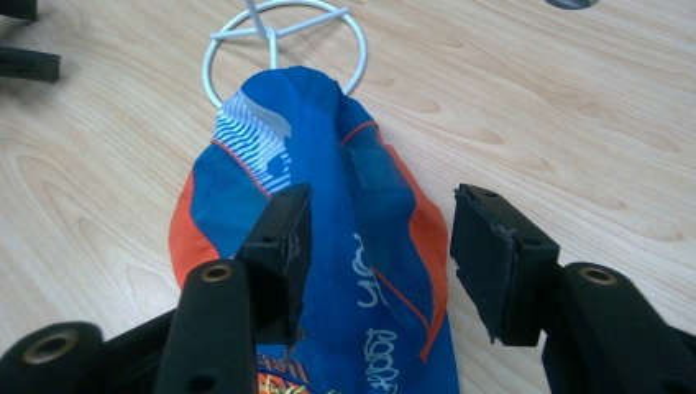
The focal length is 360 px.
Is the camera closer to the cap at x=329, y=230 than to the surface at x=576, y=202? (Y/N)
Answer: Y
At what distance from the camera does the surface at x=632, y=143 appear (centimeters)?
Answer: 24.3 centimeters or so.
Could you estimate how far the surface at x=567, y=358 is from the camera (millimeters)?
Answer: I'd say 64 millimeters.
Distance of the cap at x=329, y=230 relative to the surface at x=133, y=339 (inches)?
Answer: It's about 2.9 inches.
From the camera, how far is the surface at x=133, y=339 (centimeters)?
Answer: Roughly 6.4 centimeters.
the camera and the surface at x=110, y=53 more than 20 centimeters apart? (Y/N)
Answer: Y
